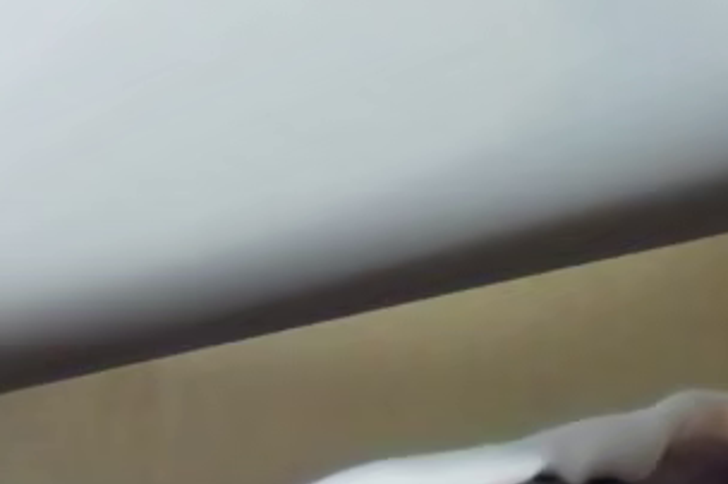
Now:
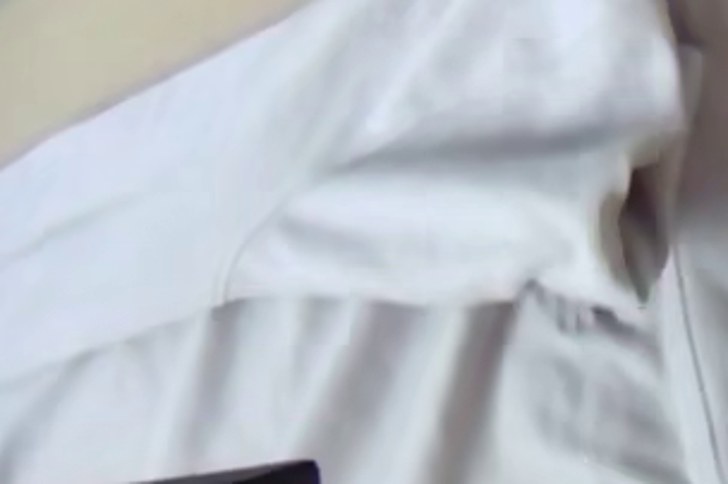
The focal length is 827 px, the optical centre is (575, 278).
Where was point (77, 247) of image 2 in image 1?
out of view
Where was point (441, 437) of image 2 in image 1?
out of view
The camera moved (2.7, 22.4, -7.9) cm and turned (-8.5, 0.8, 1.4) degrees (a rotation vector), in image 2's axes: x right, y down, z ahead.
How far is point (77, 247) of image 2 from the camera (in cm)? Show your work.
In image 1: out of view, so can't triangulate
Depth ≈ 34.0 cm
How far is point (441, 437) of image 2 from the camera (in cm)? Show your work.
In image 1: out of view, so can't triangulate
Depth ≈ 25.1 cm
